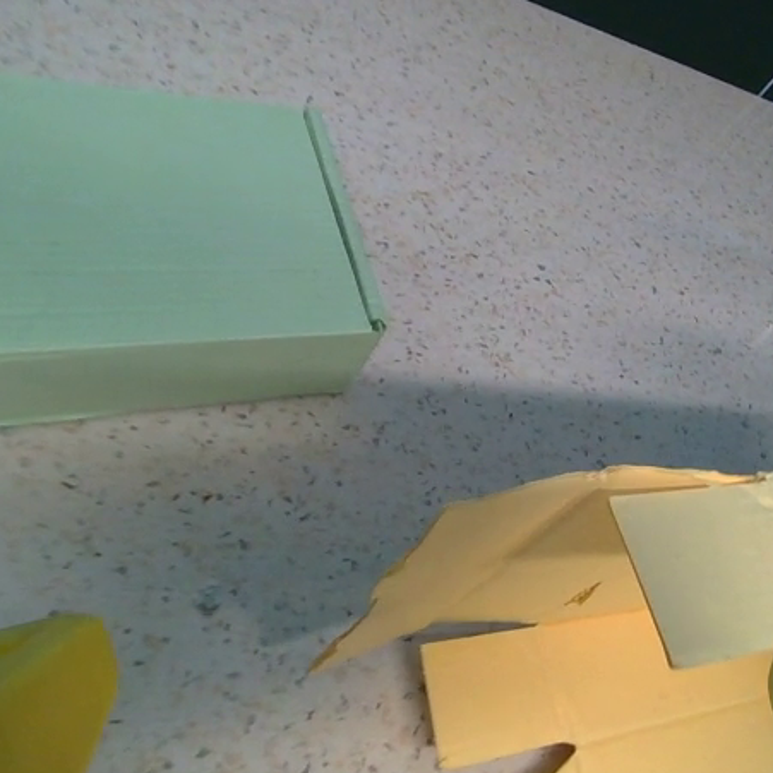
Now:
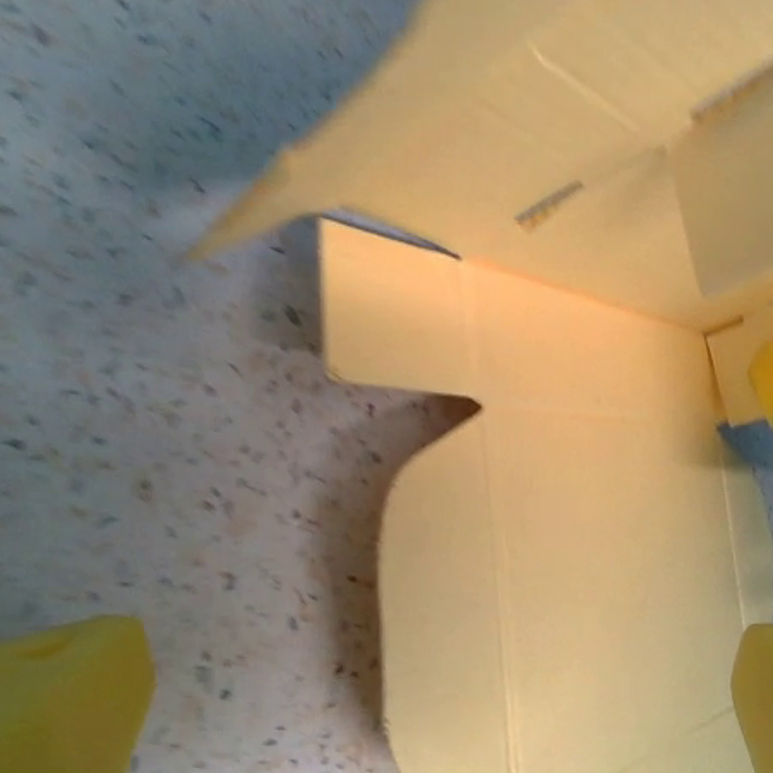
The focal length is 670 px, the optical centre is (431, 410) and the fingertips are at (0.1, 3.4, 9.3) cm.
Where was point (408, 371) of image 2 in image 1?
[508, 740]
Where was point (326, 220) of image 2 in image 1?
[424, 643]
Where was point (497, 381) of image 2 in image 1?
[584, 720]
